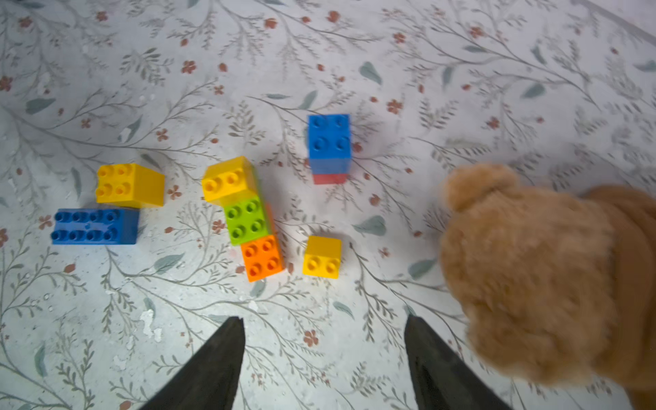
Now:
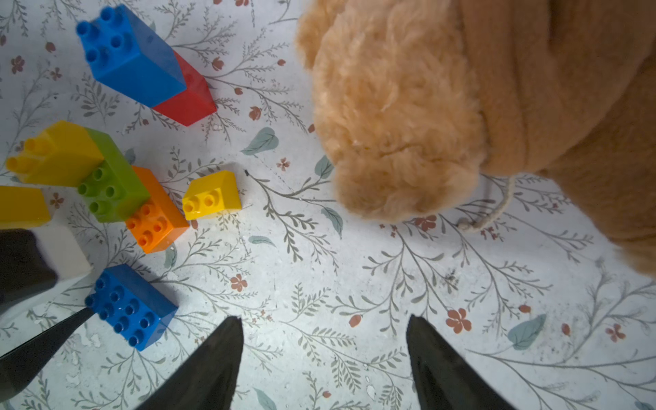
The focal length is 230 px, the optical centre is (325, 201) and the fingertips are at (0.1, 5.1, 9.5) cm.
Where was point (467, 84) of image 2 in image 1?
[608, 317]
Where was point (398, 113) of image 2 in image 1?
[548, 308]
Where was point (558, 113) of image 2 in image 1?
out of view
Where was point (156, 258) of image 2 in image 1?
[245, 284]
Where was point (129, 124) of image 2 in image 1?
[265, 159]
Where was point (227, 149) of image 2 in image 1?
[341, 218]
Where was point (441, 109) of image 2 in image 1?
[583, 323]
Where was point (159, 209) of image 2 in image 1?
[275, 250]
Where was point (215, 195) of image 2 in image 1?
[335, 265]
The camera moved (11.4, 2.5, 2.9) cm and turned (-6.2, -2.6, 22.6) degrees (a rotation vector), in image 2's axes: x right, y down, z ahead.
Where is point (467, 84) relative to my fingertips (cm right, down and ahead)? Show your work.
In image 1: (608, 317)
Lens distortion: small
Corrected for the turn = (608, 317) rotated by (6.2, 2.6, -22.6) degrees = (648, 172)
Parallax in x = 648 - 467 = 181 px
Pixels from centre = 648 - 325 = 323 px
Depth = (focal length * move right - pixels from centre * move ahead) / parallax = (230 * 11.4 - 323 * 2.9) / 181 = (2622 - 936.7) / 181 = 1685.3 / 181 = 9.3 cm
Right of the camera ≈ 5.8 cm
Down from the camera ≈ -4.4 cm
Offset = (right, down, depth) - fingertips = (5.8, -4.4, 9.3) - (0.1, 5.1, 9.5) = (5.7, -9.5, -0.2) cm
Between the fingers? no
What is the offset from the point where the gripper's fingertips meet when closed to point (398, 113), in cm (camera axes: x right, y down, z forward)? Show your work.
In image 1: (548, 308)
Lens distortion: small
Corrected for the turn = (548, 308) rotated by (6.2, 2.6, -22.6) degrees = (584, 188)
Parallax in x = 584 - 398 = 186 px
Pixels from centre = 584 - 325 = 259 px
Depth = (focal length * move right - pixels from centre * move ahead) / parallax = (230 * 11.4 - 259 * 2.9) / 186 = (2622 - 751.1) / 186 = 1870.9 / 186 = 10.1 cm
Right of the camera ≈ 3.2 cm
Down from the camera ≈ -3.6 cm
Offset = (right, down, depth) - fingertips = (3.2, -3.6, 10.1) - (0.1, 5.1, 9.5) = (3.1, -8.7, 0.6) cm
Between the fingers? no
